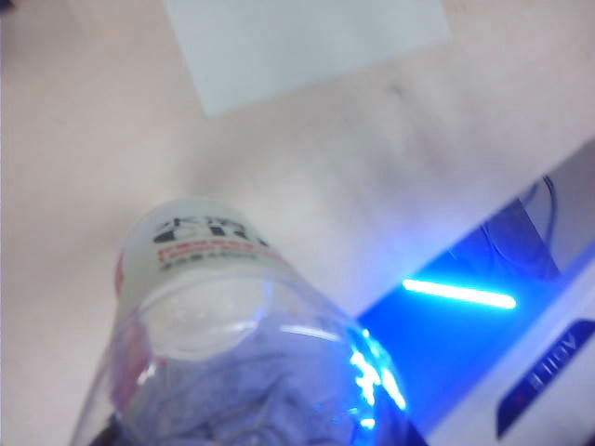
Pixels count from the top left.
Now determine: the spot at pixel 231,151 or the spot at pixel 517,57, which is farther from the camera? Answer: the spot at pixel 517,57
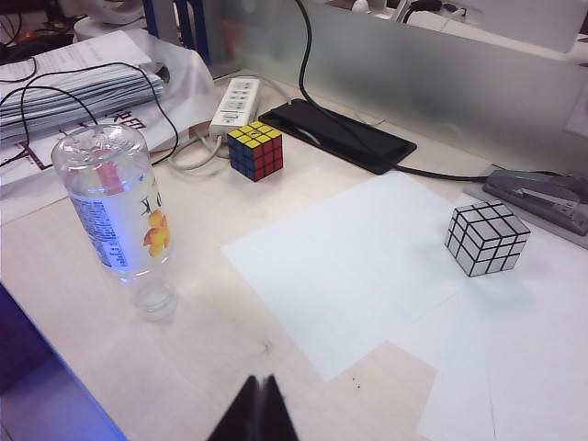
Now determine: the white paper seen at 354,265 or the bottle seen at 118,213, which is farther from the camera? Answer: the white paper
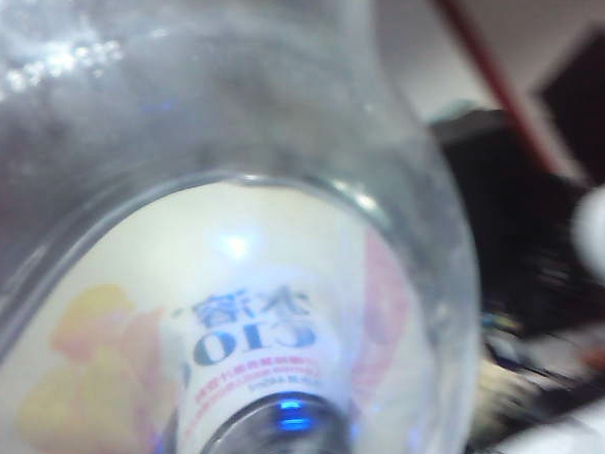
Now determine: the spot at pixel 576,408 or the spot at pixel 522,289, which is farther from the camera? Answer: the spot at pixel 522,289
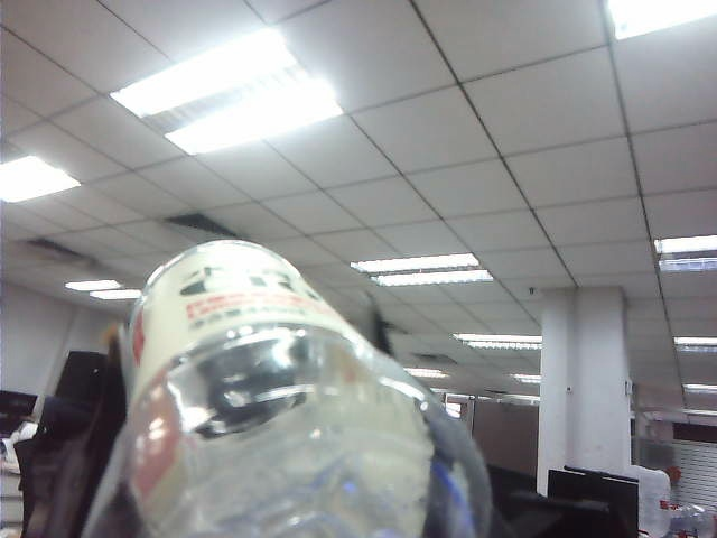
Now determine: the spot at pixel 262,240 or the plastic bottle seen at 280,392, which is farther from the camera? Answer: the spot at pixel 262,240
